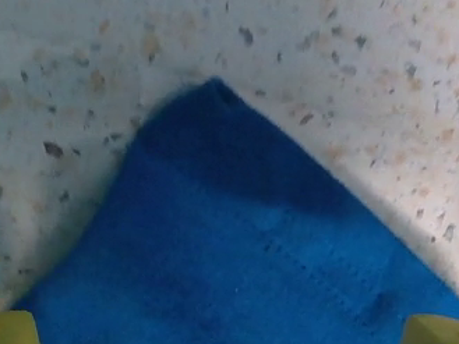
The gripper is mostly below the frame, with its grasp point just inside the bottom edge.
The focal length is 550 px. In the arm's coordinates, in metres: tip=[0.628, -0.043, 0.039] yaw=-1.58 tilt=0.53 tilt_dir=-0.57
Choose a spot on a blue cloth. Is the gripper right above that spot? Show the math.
Blue cloth: pixel (221, 316)
Going straight down, the gripper lands at: (193, 307)
Gap right in the picture ≈ 0.006 m
Gap up in the picture ≈ -0.002 m
Picture right, in the arm's axes = (cos(yaw), sin(yaw)) = (cos(-1.58), sin(-1.58)) = (-0.009, -1.000)
Picture up, in the arm's axes = (-sin(yaw), cos(yaw)) = (1.000, -0.009)
Move = gap right · picture right + gap up · picture up = 0.006 · (-0.009, -1.000) + (-0.002) · (1.000, -0.009) = (-0.002, -0.006) m
New position = tip + move = (0.628, -0.043) + (-0.002, -0.006) = (0.626, -0.049) m
Length of the move = √((-0.002)² + (-0.006)²) = 0.006 m
Lined up (within 0.02 m)? 0.006 < 0.02, so yes
